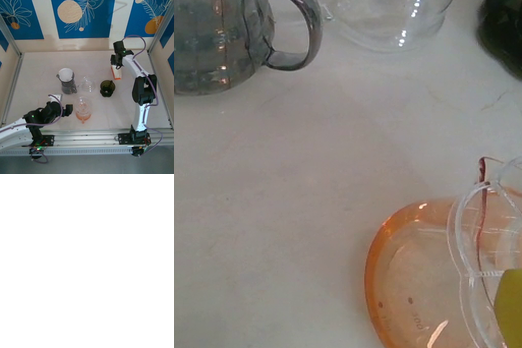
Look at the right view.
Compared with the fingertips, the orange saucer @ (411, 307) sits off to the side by seven centimetres right.
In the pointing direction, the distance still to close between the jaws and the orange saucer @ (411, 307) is ten centimetres.
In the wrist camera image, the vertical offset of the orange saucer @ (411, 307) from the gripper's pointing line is eleven centimetres down.
